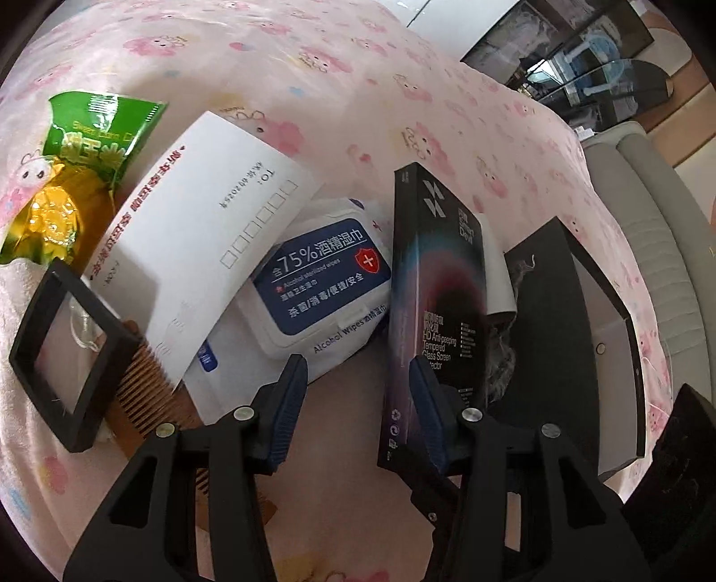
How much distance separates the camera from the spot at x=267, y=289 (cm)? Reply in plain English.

The spot at x=267, y=289 is at a depth of 11.9cm.

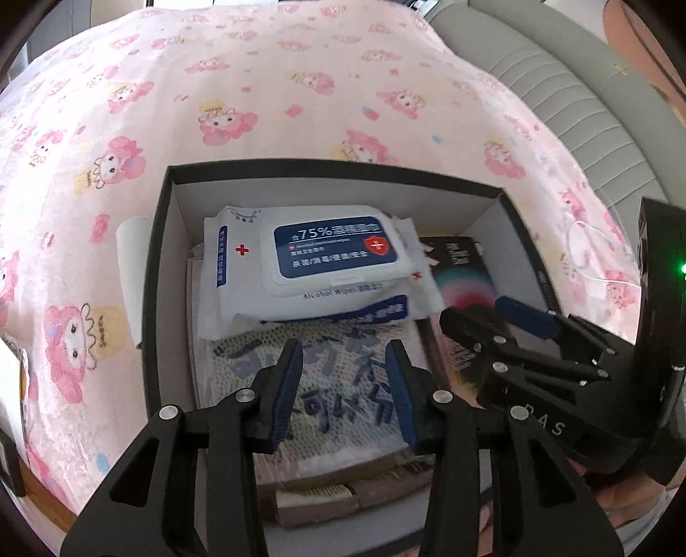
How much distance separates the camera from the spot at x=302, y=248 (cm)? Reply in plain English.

The spot at x=302, y=248 is at a depth of 16.2cm.

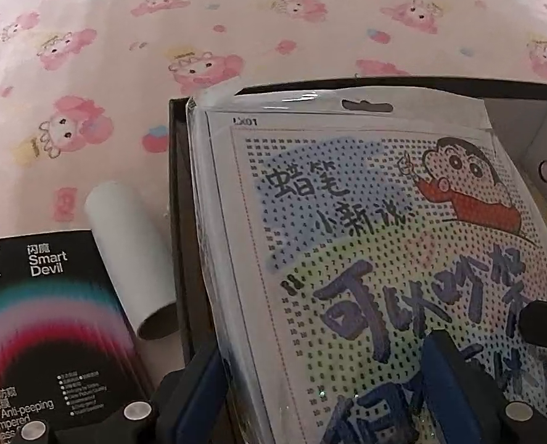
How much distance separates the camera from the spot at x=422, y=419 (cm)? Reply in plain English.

The spot at x=422, y=419 is at a depth of 10.2cm.

